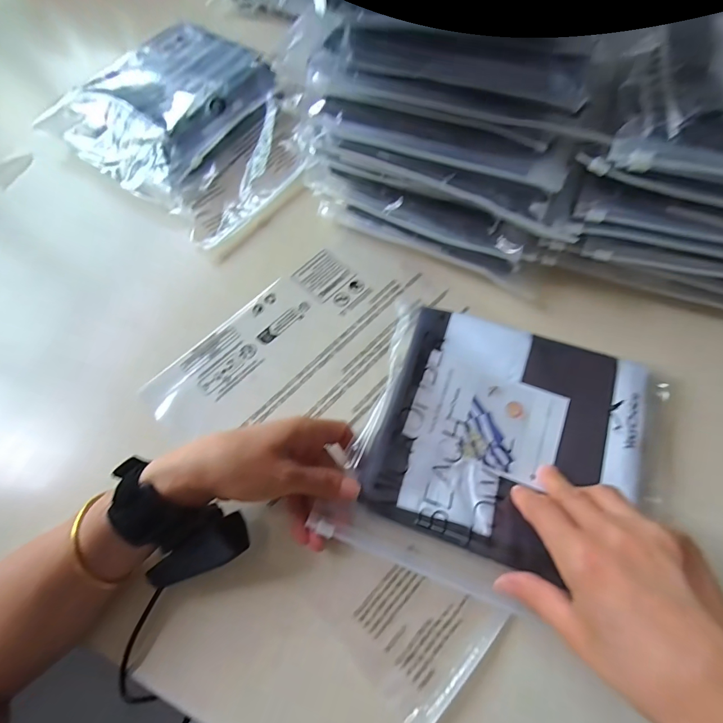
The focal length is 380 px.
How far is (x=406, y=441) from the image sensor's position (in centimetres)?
29.8

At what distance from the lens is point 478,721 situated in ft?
0.828

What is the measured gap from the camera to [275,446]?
0.260 meters

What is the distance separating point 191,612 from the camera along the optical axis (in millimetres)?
284

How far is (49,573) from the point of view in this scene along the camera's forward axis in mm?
240

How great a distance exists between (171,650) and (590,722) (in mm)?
282

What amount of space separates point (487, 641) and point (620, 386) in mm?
221

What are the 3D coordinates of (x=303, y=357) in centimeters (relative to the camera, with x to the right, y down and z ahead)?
(-5.5, -0.4, 37.0)

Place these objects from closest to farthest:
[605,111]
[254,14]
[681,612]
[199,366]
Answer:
[681,612] < [605,111] < [199,366] < [254,14]

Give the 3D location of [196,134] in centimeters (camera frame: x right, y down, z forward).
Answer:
(-20.4, -28.1, 47.5)

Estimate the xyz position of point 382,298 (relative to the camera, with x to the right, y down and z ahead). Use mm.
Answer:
(21, -65, 397)

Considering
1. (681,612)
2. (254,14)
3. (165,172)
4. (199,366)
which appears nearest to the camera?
(681,612)

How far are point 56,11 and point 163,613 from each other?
122.7 centimetres

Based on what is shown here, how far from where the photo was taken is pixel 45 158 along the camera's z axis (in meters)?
0.570

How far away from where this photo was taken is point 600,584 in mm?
193

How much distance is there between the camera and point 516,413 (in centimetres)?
31.8

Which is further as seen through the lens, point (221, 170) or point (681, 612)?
point (221, 170)

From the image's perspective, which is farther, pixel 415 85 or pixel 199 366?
pixel 199 366

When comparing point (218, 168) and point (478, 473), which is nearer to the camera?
point (478, 473)

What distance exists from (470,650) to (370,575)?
0.082 meters

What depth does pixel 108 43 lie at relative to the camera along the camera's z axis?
3.177ft

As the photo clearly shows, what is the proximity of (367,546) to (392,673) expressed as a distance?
8.0cm

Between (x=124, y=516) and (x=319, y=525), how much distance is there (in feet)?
0.414
